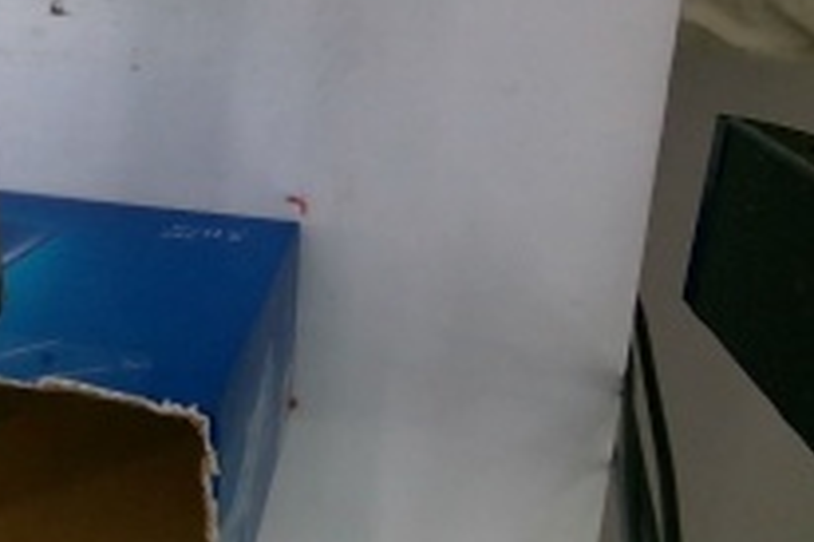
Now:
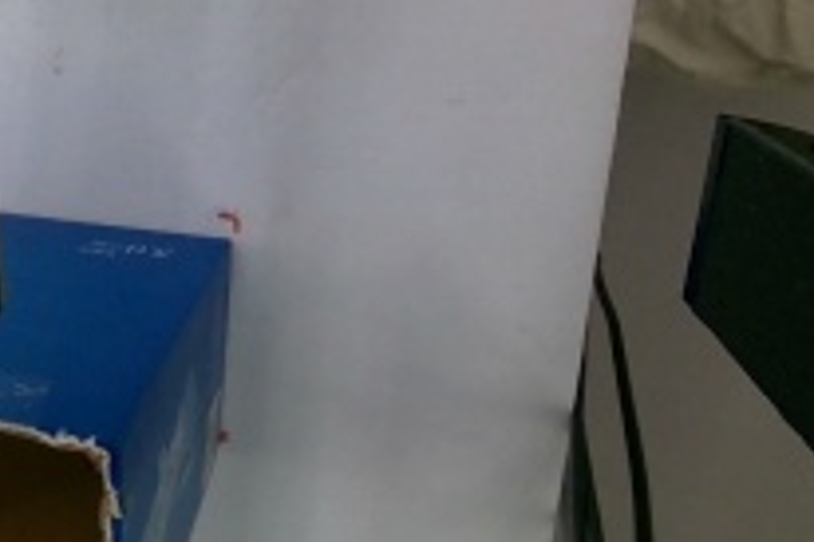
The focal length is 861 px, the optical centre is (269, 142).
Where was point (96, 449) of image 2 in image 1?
[198, 415]
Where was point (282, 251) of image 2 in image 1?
[347, 232]
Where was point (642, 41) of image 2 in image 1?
[692, 21]
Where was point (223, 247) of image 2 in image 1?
[292, 229]
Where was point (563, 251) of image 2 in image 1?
[614, 229]
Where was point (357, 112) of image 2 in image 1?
[416, 102]
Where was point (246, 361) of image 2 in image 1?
[314, 335]
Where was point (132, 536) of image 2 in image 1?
[227, 491]
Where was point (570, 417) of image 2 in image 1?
[622, 384]
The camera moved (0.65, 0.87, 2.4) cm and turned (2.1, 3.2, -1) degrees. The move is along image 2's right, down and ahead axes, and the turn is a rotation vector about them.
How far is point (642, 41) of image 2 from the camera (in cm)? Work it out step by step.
Match in image 1: (692, 21)
Lens distortion: small
With the camera's turn undone = (692, 21) rotated by (-2.1, -3.2, 1) degrees = (634, 62)
Shift in y = 62 - 41 = 21 px
Pixels from centre = 62 - 142 = -80 px
Depth = (focal length × move down - pixels from centre × move ahead) / shift = (861 × 0.87 - (-80) × 2.4) / 21 = (749.07 - (-192)) / 21 = 941.07 / 21 = 44.8 cm
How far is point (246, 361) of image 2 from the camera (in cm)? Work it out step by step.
Match in image 1: (314, 335)
Lens distortion: small
With the camera's turn undone = (314, 335) rotated by (-2.1, -3.2, 1) degrees = (262, 369)
Shift in x = 262 - 246 = 16 px
Pixels from centre = 262 - 269 = -7 px
Depth = (focal length × move right - pixels from centre × move ahead) / shift = (861 × 0.65 - (-7) × 2.4) / 16 = (559.65 - (-16.8)) / 16 = 576.45 / 16 = 36.0 cm
